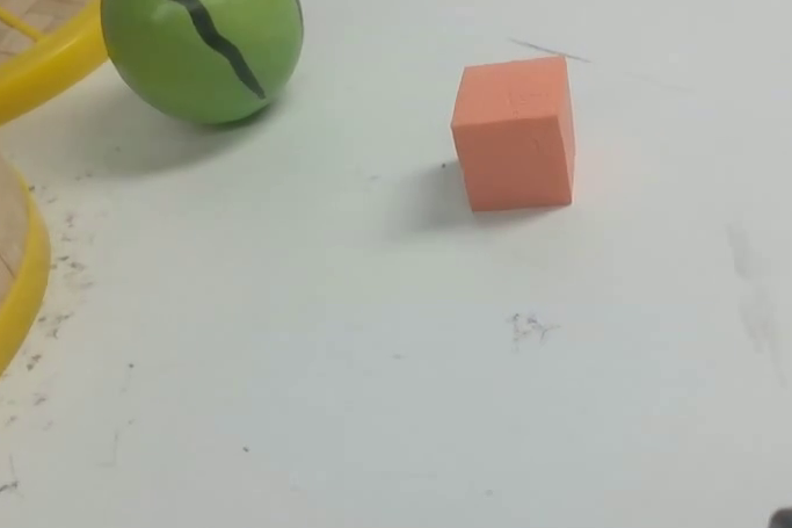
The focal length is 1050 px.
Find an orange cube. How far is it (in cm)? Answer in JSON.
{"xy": [510, 117], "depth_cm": 31.5}
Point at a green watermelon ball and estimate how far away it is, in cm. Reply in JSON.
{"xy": [201, 7], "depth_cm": 36.7}
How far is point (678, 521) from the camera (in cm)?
24.7
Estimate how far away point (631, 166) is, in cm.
34.2
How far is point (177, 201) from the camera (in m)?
0.396
